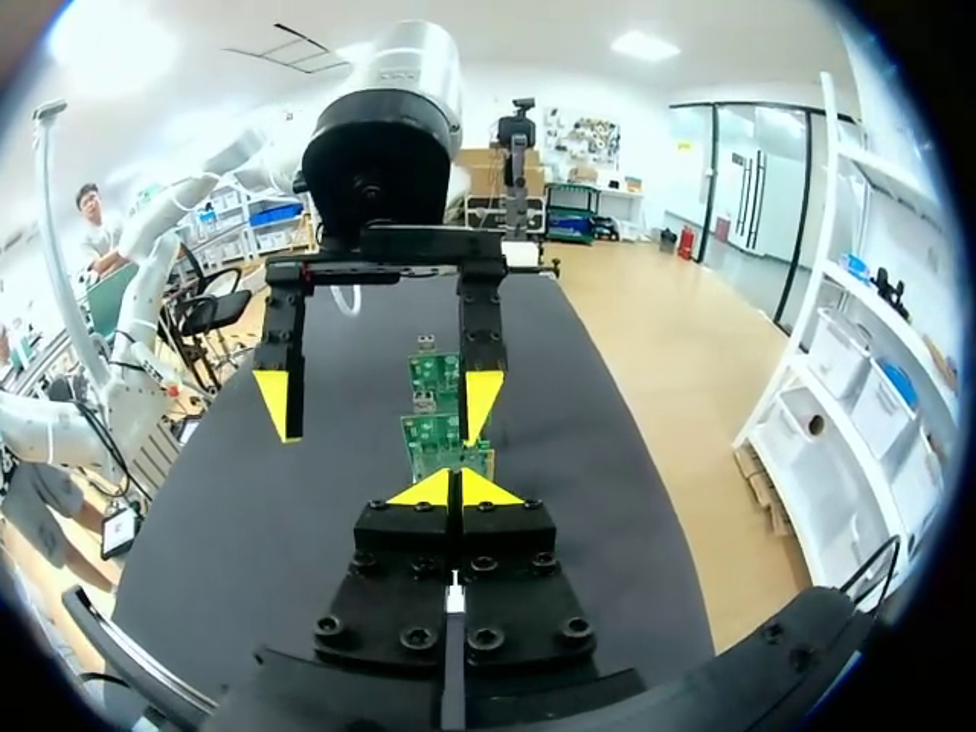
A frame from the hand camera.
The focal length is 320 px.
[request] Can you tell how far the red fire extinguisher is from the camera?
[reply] I'd estimate 129.1 inches.
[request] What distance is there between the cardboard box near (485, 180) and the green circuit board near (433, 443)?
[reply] Approximately 139.0 inches.
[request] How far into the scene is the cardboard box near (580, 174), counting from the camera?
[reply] The depth is 141.3 inches.
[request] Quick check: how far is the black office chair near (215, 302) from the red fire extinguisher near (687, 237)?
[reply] Roughly 189.2 inches in a straight line.
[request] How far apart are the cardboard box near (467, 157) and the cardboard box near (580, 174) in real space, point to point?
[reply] Looks like 63.1 inches.
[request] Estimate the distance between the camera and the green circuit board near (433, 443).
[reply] Looks like 9.5 inches.
